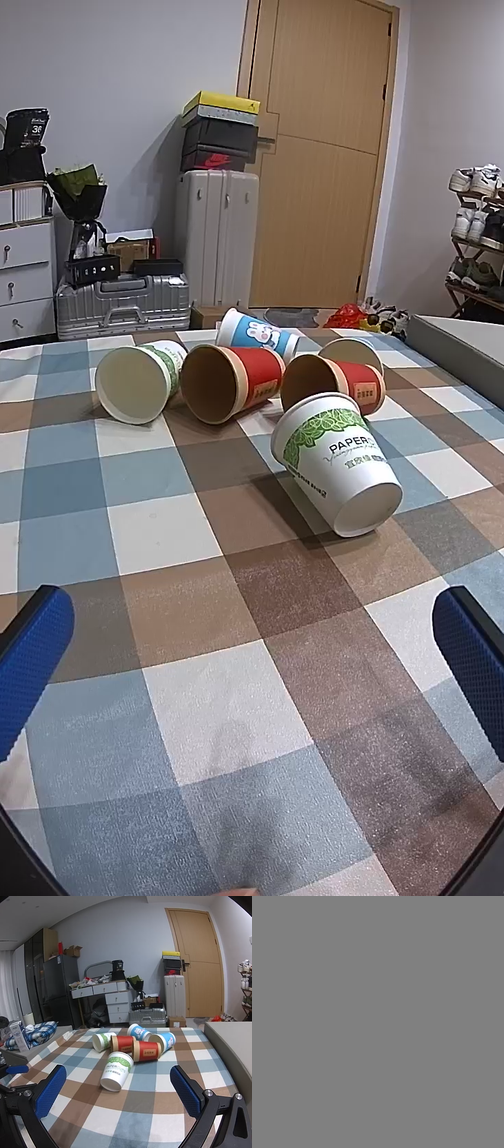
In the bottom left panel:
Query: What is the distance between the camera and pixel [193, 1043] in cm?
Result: 42.2
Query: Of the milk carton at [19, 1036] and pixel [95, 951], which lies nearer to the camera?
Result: milk carton at [19, 1036]
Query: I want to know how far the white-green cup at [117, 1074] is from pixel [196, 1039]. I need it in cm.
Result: 37.2
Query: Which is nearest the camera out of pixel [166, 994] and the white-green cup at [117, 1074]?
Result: white-green cup at [117, 1074]
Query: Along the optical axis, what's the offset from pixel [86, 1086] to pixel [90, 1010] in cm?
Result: 200.9
